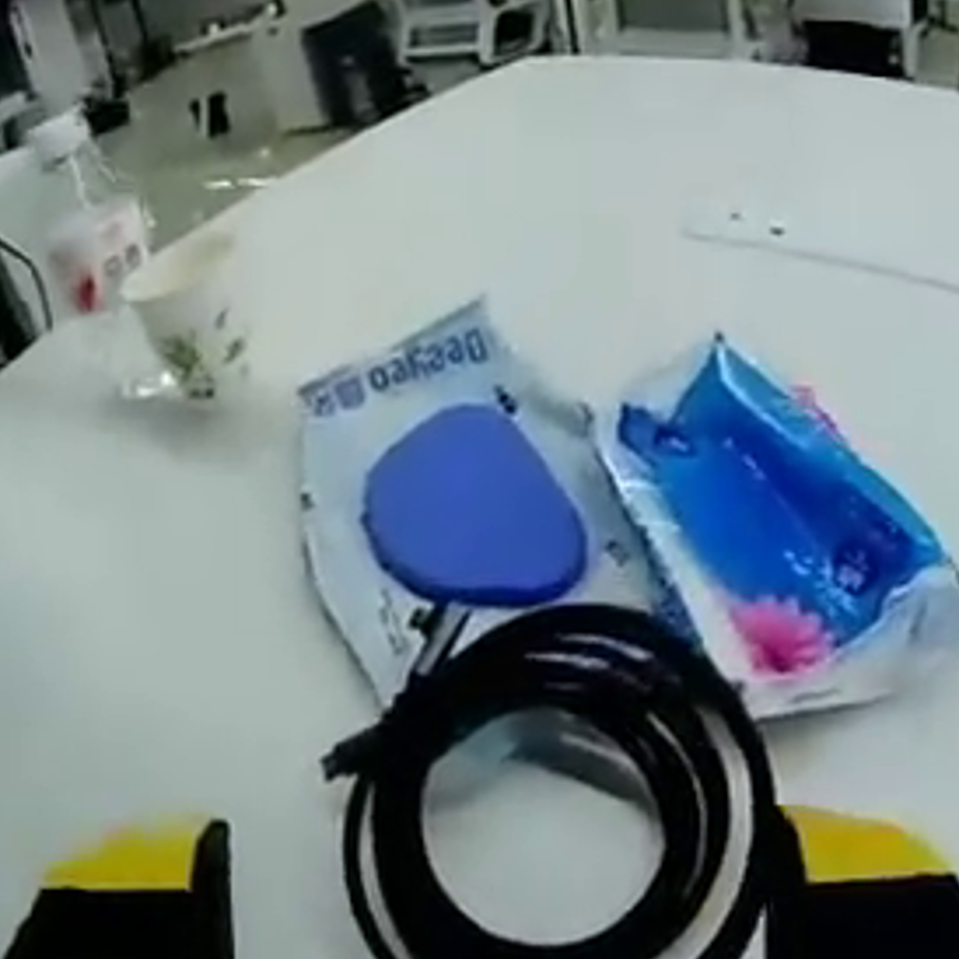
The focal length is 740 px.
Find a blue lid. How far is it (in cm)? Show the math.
Pixel: (453, 512)
Edges: (390, 576), (550, 469)
Span in the image = √((550 − 390)² + (576 − 469)²) = 192 px
Physical span ≈ 7.5 cm
Depth = focal length × physical span / span in the image = 740 × 7.5 / 192 = 28.9 cm
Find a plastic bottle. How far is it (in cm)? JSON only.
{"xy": [85, 243], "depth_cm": 33.9}
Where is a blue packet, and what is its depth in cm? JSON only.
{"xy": [778, 523], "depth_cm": 23.2}
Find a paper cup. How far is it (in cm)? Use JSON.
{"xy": [187, 316], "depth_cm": 33.3}
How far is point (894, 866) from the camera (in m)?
0.078
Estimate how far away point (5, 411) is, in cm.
45.2
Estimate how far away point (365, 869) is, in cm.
19.4
